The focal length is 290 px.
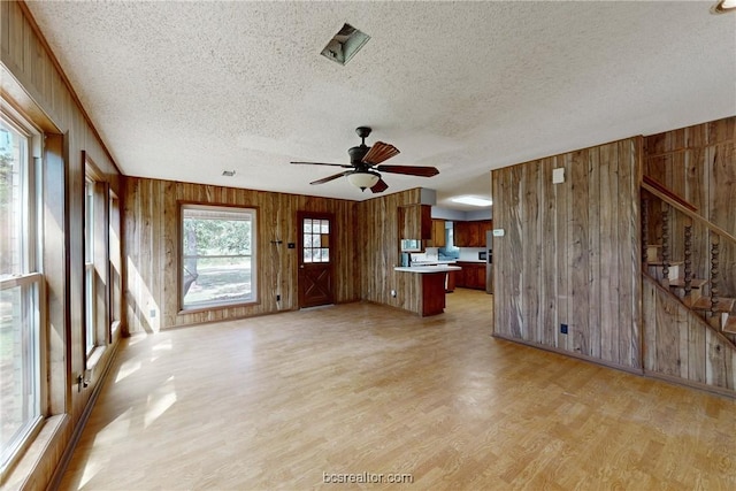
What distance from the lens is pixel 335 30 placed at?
146cm

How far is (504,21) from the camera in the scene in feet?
4.58

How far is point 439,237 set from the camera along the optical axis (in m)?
8.39

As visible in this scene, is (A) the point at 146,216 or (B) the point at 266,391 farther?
(A) the point at 146,216

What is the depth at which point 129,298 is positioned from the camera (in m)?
4.39

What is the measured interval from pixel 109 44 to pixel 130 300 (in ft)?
13.5

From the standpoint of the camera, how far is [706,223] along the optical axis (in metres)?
2.47

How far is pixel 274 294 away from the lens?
566 centimetres

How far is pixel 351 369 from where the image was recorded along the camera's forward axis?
10.1ft

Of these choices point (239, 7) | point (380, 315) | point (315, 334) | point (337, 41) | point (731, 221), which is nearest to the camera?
point (239, 7)

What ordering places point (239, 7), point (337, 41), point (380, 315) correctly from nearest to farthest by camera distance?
point (239, 7) → point (337, 41) → point (380, 315)

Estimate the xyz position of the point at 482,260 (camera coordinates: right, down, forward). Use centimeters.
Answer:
(342, 45, 862)

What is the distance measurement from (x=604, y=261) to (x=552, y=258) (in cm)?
50

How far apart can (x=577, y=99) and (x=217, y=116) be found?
9.27 feet

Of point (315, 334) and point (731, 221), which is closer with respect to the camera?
point (731, 221)

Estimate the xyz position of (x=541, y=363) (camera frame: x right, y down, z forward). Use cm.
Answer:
(191, 131, 319)

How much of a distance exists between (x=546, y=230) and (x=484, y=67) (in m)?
2.52

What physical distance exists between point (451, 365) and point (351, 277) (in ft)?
12.6

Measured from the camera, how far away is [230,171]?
13.6 feet

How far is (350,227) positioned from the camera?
6.75 metres

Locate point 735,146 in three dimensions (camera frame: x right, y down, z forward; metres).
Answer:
(3.28, -0.88, 2.58)

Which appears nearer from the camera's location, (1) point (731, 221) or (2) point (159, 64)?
(2) point (159, 64)

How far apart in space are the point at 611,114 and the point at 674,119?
68cm
